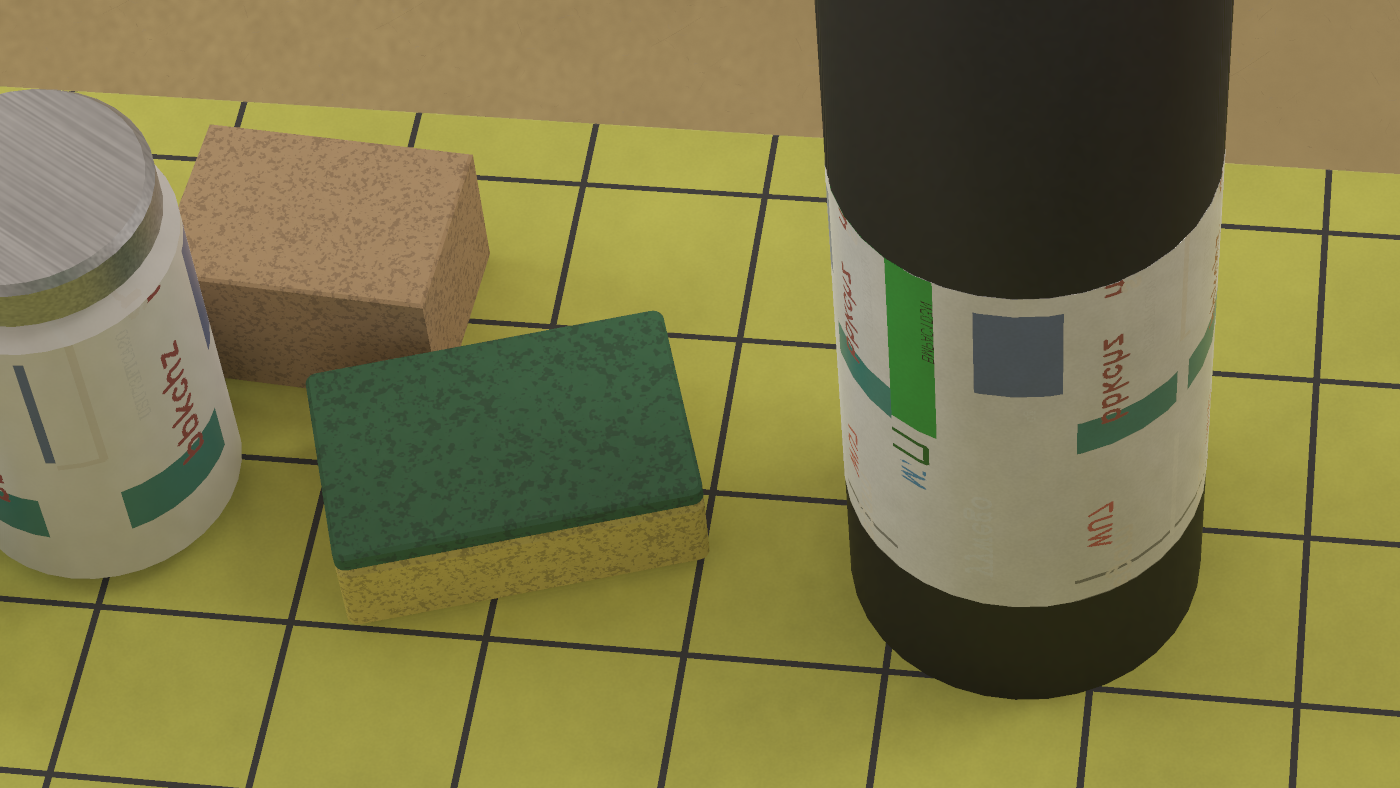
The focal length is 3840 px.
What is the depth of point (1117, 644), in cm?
93.0
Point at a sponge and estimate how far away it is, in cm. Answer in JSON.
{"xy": [506, 467], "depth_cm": 95.7}
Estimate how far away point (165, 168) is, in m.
1.068
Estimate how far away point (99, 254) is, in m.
0.895
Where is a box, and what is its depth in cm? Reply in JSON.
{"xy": [330, 250], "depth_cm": 99.0}
